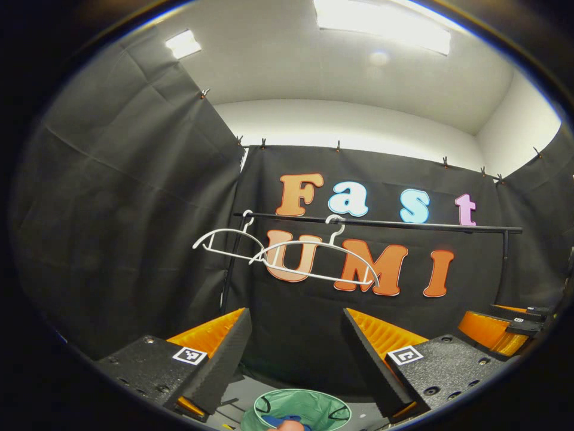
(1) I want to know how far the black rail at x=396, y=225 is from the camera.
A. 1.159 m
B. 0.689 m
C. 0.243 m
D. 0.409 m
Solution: D. 0.409 m
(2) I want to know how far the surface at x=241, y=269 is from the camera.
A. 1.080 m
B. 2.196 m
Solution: A. 1.080 m
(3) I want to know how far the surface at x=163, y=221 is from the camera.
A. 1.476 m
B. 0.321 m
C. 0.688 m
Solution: C. 0.688 m
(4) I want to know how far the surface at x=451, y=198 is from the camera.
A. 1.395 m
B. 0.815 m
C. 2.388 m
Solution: B. 0.815 m
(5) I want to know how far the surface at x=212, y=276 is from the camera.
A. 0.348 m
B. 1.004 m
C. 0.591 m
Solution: B. 1.004 m
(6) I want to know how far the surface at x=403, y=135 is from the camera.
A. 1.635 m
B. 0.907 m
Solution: A. 1.635 m
